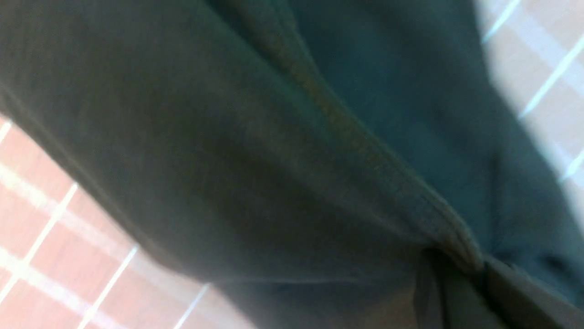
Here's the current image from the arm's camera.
Camera-wise, the surface at x=478, y=275 or the surface at x=27, y=225, which is closer?
It's the surface at x=478, y=275.
Of the two, the surface at x=140, y=279 and the surface at x=497, y=298, which is closest to the camera?
The surface at x=497, y=298 is the nearer one.
the camera and the surface at x=4, y=255 more than 4 inches apart?
yes
the depth at the surface at x=147, y=273? Use inches.
Roughly 9.7 inches.
